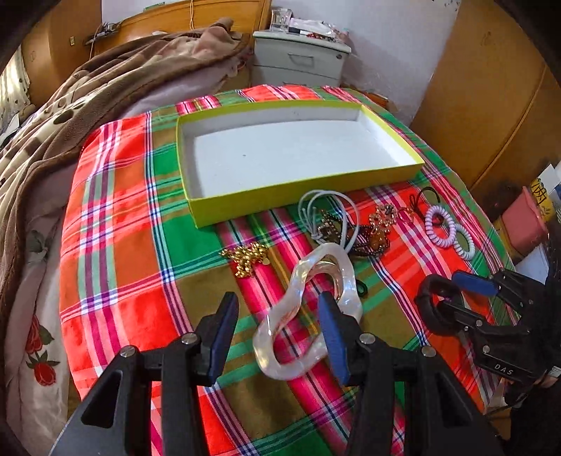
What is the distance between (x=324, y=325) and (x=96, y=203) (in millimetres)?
239

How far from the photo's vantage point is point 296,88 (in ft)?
1.087

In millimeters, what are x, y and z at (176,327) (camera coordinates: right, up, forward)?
(-69, -59, 127)

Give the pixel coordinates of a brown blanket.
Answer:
(88, 105)

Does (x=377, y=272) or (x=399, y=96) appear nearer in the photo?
(x=377, y=272)

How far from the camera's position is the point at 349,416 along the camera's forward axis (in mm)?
108

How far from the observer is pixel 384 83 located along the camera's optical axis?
3.112ft

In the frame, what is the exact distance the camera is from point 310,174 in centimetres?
21.5

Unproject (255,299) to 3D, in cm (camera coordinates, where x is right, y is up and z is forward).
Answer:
(-1.6, -4.1, 14.7)

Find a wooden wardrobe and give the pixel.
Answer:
(491,88)

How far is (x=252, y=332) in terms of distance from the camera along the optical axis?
135mm

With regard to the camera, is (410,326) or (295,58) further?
(295,58)

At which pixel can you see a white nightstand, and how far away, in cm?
(302,60), 64.8 cm

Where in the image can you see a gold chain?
(247, 258)

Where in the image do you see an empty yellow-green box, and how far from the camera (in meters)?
(316, 182), 0.175 meters

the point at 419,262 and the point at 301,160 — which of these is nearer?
the point at 419,262

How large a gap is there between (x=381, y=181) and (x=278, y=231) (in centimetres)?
13.8

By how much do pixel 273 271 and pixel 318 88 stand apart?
40.8cm

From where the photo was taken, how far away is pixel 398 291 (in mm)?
161

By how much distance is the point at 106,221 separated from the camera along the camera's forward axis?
16.0 centimetres

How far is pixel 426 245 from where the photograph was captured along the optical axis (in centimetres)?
19.3

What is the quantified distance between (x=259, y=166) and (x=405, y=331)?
0.679 ft
